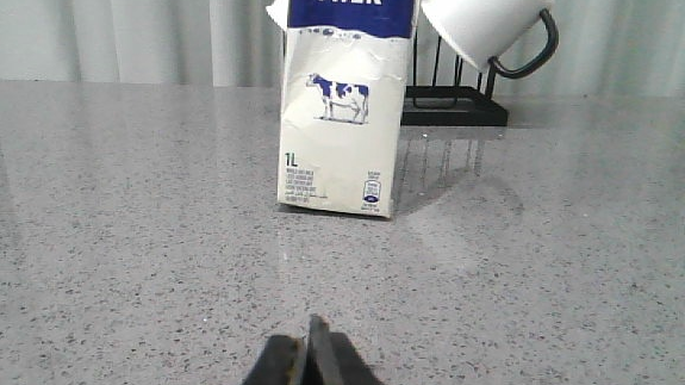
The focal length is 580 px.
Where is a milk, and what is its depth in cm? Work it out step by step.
Position in the image: (349, 24)
Endpoints: (283, 88), (403, 97)
Size in pixels = sqrt((403 - 283)^2 + (97 - 88)^2) = 120 px
Physical size: about 7.1 cm
Depth = focal length * physical size / size in pixels = 580 * 7.1 / 120 = 34.3 cm
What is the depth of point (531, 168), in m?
0.47
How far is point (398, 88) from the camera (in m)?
0.33
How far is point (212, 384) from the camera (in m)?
0.23
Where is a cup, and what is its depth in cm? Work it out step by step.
Position in the image: (479, 13)
Endpoints: (435, 28), (556, 28)
Size in pixels = 556 - 435 = 121 px
Physical size: about 10.8 cm
Depth = focal length * physical size / size in pixels = 580 * 10.8 / 121 = 51.8 cm
